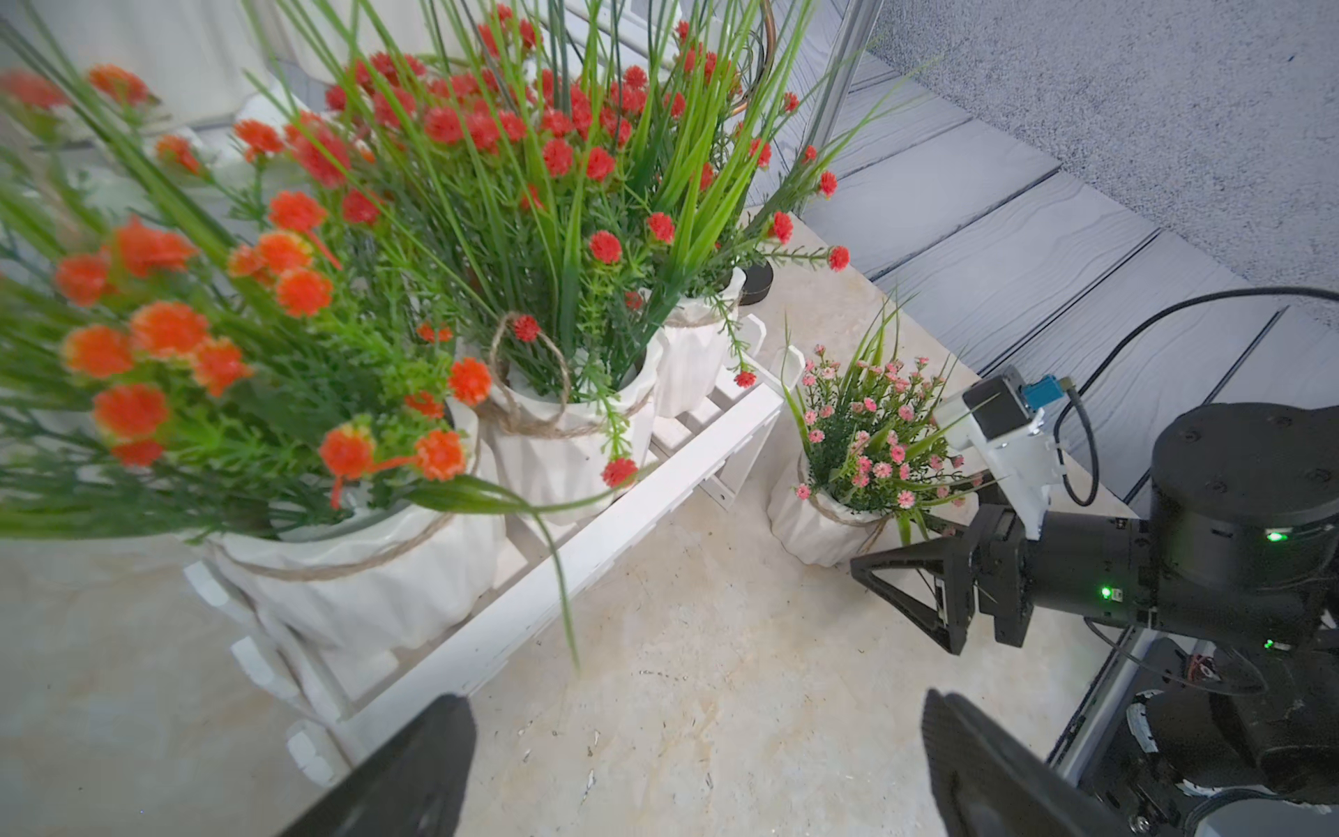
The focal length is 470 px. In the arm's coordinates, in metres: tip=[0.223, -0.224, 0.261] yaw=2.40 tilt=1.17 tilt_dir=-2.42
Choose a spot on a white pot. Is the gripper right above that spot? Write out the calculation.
White pot: pixel (694, 344)
Where the gripper would land: (588, 801)
Error right in the image ≈ 0.019 m
Error up in the image ≈ 0.170 m
Image right, in the arm's axes = (cos(yaw), sin(yaw)) = (cos(2.40), sin(2.40)) = (-0.737, 0.675)
Image up, in the arm's axes = (-sin(yaw), cos(yaw)) = (-0.675, -0.737)
Move = error right × image right + error up × image up = 0.019 × (-0.737, 0.675) + 0.170 × (-0.675, -0.737) = (-0.129, -0.112) m
Goal = tip + move = (0.223, -0.224) + (-0.129, -0.112) = (0.094, -0.336) m
Length of the move = √((-0.129)² + (-0.112)²) = 0.171 m
Lined up (within 0.02 m)? 0.171 ≥ 0.02, so no
